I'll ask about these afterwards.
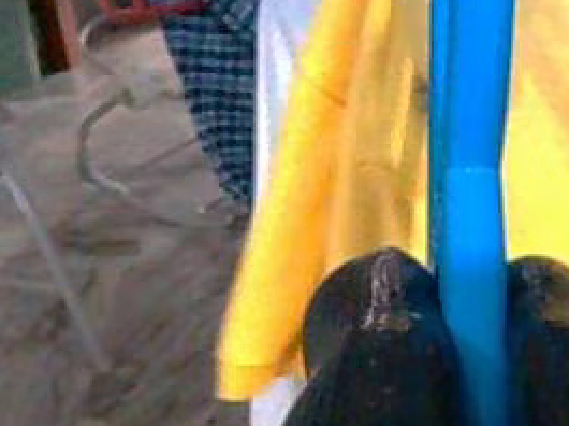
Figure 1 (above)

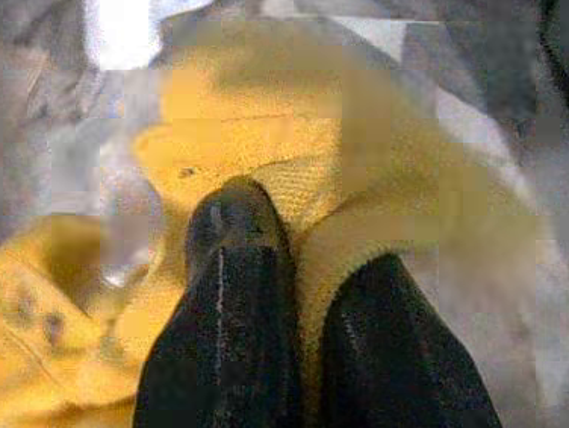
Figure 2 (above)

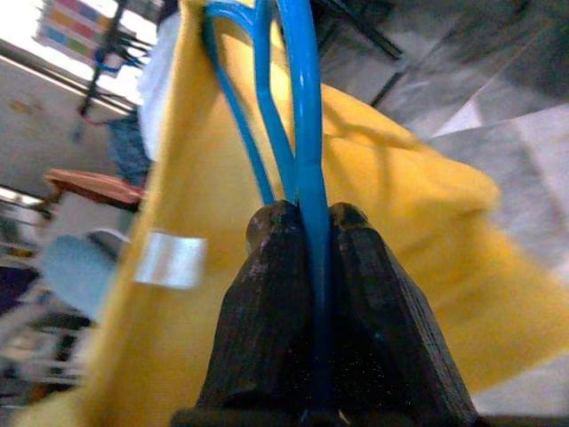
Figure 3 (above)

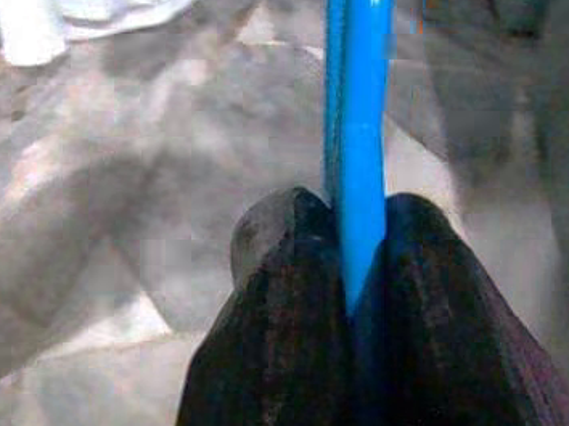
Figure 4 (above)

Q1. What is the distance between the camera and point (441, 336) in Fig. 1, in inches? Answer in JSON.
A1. {"estimate_in": 3.1}

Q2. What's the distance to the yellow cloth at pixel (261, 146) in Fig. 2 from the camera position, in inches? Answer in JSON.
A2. {"estimate_in": 4.2}

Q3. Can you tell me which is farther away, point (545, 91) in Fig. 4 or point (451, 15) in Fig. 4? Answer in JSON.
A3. {"estimate": "point (451, 15) in Fig. 4"}

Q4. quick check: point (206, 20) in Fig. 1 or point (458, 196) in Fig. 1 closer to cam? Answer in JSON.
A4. {"estimate": "point (458, 196) in Fig. 1"}

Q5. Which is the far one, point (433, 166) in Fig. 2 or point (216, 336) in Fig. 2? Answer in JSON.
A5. {"estimate": "point (433, 166) in Fig. 2"}

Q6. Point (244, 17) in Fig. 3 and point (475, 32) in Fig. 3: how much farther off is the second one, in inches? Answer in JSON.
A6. {"estimate_in": 33.8}

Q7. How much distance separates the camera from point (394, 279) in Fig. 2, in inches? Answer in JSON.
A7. {"estimate_in": 2.7}

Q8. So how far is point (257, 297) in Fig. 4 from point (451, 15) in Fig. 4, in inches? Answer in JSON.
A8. {"estimate_in": 44.1}

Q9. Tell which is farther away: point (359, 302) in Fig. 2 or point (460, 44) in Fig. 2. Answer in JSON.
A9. {"estimate": "point (460, 44) in Fig. 2"}

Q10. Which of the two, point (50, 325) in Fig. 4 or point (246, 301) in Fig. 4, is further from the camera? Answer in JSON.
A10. {"estimate": "point (50, 325) in Fig. 4"}

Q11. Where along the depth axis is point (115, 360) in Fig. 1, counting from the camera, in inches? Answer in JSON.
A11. {"estimate_in": 54.2}

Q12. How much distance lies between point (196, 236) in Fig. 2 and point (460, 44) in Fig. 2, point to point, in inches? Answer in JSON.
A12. {"estimate_in": 39.9}

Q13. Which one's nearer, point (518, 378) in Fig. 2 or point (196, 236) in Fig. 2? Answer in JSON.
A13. {"estimate": "point (196, 236) in Fig. 2"}

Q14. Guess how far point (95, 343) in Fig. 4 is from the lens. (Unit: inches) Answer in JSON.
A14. {"estimate_in": 29.8}

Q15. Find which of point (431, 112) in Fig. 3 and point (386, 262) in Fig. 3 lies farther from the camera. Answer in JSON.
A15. {"estimate": "point (431, 112) in Fig. 3"}

